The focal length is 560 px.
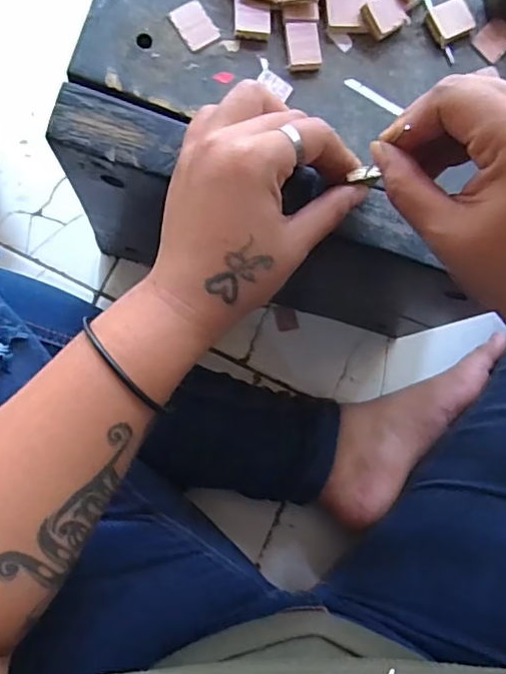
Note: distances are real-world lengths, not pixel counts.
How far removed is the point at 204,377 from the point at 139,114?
20.1cm

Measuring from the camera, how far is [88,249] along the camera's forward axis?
0.499m

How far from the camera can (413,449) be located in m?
0.454

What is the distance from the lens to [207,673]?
0.211 metres

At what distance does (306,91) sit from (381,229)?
8.7cm

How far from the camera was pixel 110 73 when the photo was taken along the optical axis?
11.92 inches

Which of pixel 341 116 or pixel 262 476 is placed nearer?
pixel 341 116

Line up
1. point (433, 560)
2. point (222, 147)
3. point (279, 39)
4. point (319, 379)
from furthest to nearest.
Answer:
point (319, 379)
point (433, 560)
point (279, 39)
point (222, 147)

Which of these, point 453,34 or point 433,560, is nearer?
point 453,34

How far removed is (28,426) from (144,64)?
197mm

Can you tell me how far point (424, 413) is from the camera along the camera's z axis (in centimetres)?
45.7

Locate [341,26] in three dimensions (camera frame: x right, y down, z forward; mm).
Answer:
(49, -171, 321)

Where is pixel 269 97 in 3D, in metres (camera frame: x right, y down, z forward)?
(0.008, -0.117, 0.284)

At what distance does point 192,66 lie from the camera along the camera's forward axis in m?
0.311

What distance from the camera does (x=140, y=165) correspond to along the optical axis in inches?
11.91

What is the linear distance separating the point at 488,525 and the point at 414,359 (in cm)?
18.4

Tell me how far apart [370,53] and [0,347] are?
27.2 cm

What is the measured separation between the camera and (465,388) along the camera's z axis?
0.457 m

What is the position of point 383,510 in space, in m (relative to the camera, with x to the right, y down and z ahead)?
(0.104, 0.138, 0.437)

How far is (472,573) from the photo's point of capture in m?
0.366

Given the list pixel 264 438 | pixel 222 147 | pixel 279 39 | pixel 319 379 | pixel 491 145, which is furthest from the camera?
pixel 319 379

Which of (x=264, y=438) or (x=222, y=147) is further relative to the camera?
(x=264, y=438)

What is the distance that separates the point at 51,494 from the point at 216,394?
209mm
